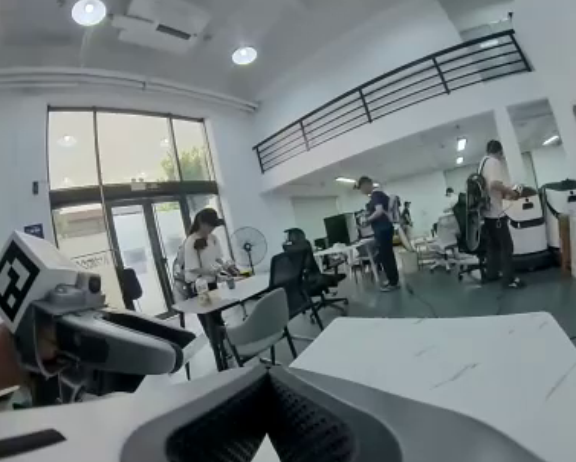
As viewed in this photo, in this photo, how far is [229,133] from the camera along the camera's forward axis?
5774 mm

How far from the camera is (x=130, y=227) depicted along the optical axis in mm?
3836

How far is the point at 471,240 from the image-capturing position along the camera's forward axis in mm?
2728

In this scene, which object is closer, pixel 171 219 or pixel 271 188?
pixel 171 219

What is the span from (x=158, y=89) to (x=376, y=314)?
5.653 metres

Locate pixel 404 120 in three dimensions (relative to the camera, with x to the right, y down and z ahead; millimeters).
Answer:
(2114, -2047, 3867)

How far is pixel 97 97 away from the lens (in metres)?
3.395

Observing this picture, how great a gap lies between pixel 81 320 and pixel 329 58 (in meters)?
6.053

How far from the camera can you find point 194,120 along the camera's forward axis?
209.52 inches

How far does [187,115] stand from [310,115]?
2.936 m

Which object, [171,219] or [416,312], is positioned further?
[171,219]

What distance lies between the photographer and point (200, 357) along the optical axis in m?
2.166

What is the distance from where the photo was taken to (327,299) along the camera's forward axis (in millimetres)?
3003

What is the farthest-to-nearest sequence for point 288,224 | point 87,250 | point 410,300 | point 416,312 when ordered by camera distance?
point 288,224
point 87,250
point 410,300
point 416,312

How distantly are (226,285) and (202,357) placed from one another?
89.3cm

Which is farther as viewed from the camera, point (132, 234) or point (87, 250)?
point (132, 234)

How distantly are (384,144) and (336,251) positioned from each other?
254.6cm

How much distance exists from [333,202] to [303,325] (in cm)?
539.1

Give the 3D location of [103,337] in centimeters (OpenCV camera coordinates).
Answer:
(-13.6, 7.6, 12.9)

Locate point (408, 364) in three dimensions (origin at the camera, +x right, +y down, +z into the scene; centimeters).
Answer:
(29.2, 30.9, 46.1)

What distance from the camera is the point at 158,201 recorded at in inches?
170.75

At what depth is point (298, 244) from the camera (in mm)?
2627

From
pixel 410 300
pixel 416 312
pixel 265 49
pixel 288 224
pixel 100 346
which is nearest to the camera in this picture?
pixel 100 346
